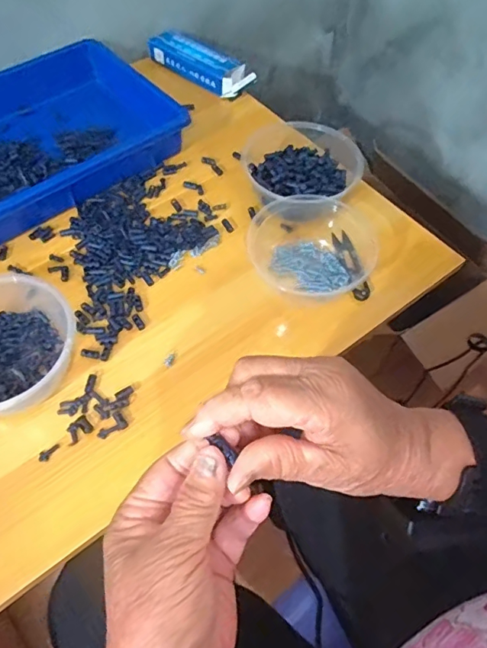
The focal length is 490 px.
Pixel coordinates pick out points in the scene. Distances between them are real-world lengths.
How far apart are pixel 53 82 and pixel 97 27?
0.115 m

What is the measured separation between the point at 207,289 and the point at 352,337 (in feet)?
0.556

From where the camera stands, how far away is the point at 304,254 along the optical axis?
56.8 centimetres

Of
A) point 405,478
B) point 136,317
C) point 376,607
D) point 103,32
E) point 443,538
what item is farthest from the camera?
point 103,32

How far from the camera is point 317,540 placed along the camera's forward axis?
0.439m

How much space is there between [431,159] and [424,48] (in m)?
0.223

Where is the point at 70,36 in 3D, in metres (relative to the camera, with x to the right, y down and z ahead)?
(-0.260, -0.433, 0.731)

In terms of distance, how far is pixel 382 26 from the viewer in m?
0.904

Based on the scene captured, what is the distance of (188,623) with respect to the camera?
0.214 metres

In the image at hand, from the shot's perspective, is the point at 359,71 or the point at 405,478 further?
the point at 359,71

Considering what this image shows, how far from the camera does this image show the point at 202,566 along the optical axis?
231mm

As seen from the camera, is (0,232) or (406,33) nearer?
(0,232)

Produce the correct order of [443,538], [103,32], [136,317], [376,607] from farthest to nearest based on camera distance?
[103,32], [136,317], [376,607], [443,538]

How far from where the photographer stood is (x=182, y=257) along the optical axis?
0.572 metres

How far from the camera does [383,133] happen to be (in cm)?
104.6

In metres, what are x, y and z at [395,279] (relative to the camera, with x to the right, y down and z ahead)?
(0.175, -0.052, 0.562)

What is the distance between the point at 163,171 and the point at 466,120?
0.585 meters

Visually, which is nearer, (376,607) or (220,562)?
(220,562)

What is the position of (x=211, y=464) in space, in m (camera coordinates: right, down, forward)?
(-0.016, 0.072, 0.249)

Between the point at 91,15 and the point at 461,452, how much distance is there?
79.9 cm

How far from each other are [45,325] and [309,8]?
0.828 metres

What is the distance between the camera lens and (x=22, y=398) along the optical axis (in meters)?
0.453

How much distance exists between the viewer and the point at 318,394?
0.795 ft
